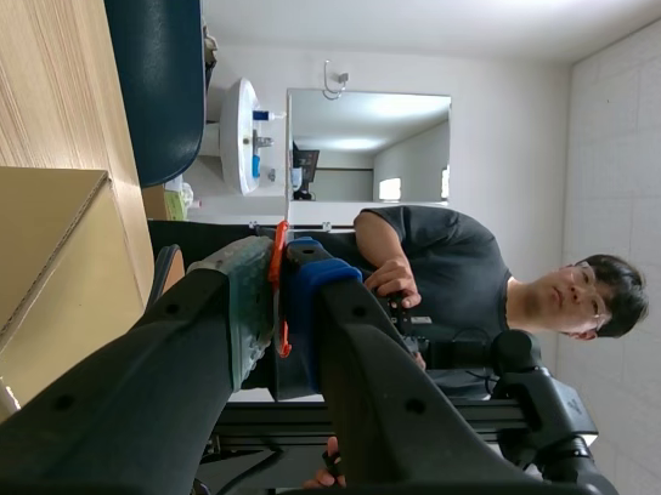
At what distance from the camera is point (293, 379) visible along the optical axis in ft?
3.225

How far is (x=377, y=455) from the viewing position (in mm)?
65

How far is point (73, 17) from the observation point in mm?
380

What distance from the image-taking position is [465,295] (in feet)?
3.632

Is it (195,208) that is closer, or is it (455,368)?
(455,368)

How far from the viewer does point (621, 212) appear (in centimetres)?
238.6

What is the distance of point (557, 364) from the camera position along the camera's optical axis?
9.539 ft

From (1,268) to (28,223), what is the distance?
0.076ft

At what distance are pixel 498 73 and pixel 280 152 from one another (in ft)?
4.456

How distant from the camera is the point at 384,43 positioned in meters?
2.600

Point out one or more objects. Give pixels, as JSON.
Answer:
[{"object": "orange strip", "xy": [278, 246]}]

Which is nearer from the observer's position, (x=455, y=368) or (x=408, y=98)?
(x=455, y=368)

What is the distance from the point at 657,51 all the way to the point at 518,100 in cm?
74.4

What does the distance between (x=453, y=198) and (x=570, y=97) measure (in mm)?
898

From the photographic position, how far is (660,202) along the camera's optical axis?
84.72 inches

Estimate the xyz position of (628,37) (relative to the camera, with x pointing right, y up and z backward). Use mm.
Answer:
(1476, 1044, -2330)

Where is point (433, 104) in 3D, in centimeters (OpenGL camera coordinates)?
(61.1, 85.2, -283.1)
